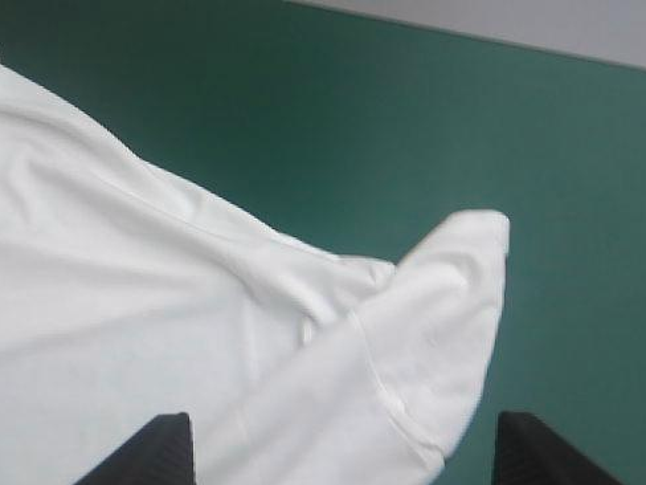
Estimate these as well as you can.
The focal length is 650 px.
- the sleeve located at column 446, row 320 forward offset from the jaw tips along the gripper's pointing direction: 326 mm.
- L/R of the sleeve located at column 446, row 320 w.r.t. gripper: Right.
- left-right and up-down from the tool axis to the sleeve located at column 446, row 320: 80 mm to the right and 114 mm down.
